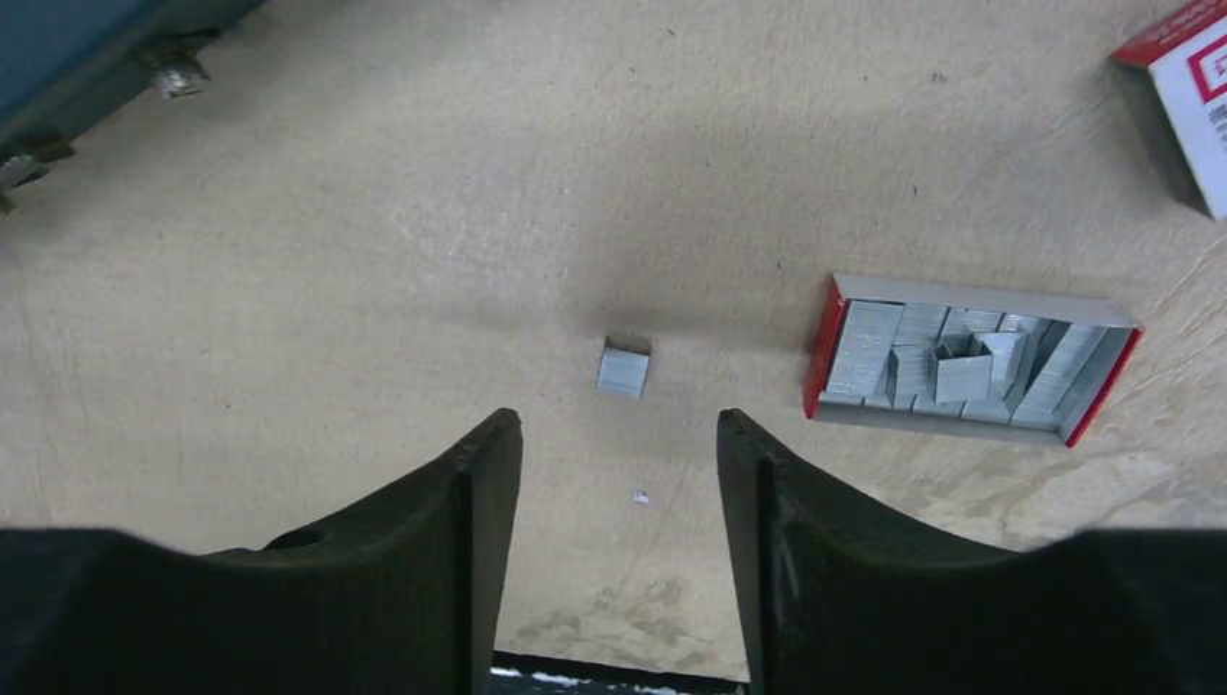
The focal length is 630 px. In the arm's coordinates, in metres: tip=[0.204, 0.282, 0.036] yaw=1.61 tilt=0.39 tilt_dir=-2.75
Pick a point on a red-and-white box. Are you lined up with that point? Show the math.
Red-and-white box: at (1174, 61)
Where the gripper would land: (631, 371)
Offset right in the image ≈ 0.098 m
Offset up in the image ≈ 0.078 m
Image right, in the arm's axes = (cos(yaw), sin(yaw)) = (cos(1.61), sin(1.61)) = (-0.039, 0.999)
Image up, in the arm's axes = (-sin(yaw), cos(yaw)) = (-0.999, -0.039)
Move = offset right × image right + offset up × image up = 0.098 × (-0.039, 0.999) + 0.078 × (-0.999, -0.039) = (-0.082, 0.095) m
New position = tip + move = (0.204, 0.282) + (-0.082, 0.095) = (0.122, 0.377) m
Distance to move = √((-0.082)² + 0.095²) = 0.125 m
Lined up (within 0.02 m)? 0.125 ≥ 0.02, so no
